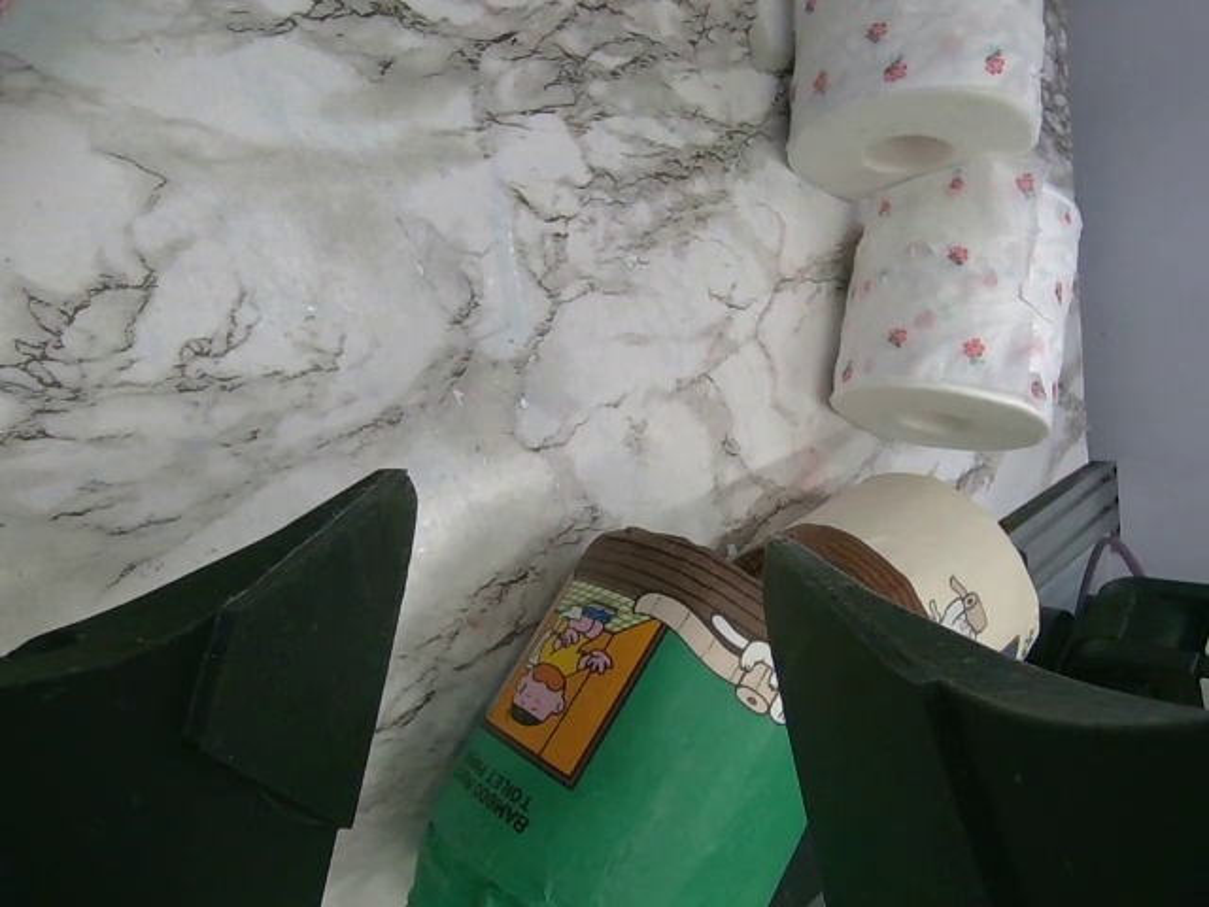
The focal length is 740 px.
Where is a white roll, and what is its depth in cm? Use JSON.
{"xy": [913, 85], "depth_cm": 30.6}
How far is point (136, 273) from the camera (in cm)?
20.4
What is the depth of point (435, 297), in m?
0.262
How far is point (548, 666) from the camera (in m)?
0.239
